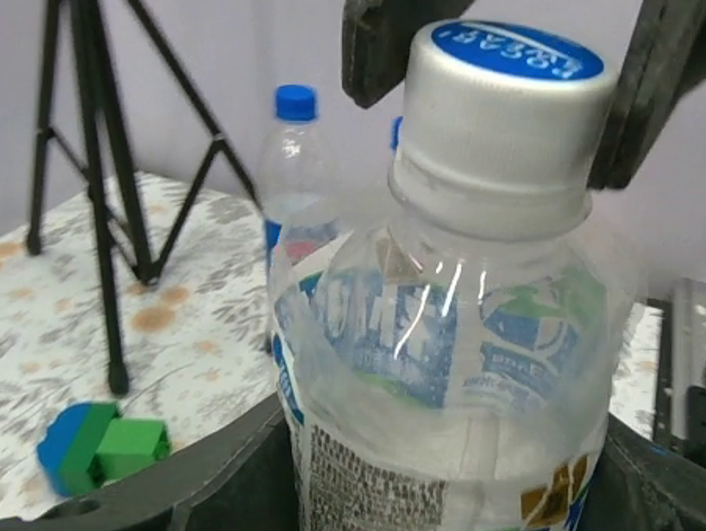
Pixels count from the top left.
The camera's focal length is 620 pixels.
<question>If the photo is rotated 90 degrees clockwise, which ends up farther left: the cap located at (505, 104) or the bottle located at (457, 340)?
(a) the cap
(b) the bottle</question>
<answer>b</answer>
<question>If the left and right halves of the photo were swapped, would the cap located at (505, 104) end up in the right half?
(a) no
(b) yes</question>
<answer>a</answer>
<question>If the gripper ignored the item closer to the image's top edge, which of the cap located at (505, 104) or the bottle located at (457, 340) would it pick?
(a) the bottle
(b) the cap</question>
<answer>a</answer>
